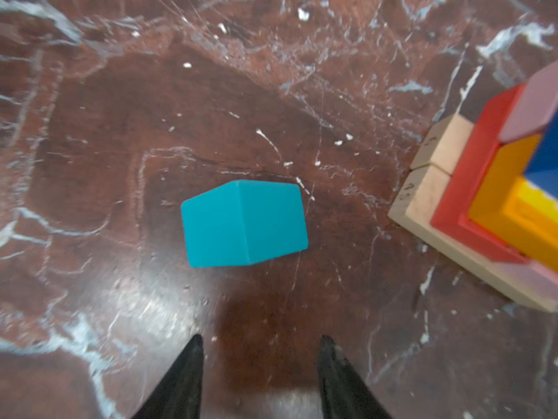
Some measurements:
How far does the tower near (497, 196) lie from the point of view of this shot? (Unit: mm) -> The camera is 84mm from the tower near (497, 196).
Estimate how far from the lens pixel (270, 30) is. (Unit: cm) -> 12.3cm, roughly.
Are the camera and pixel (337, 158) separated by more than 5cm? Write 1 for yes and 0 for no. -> 1
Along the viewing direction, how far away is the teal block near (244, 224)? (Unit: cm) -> Close to 8.7cm.
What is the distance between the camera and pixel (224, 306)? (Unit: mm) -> It's roughly 111mm from the lens.
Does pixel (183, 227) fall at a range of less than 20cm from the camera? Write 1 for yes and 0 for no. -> 1
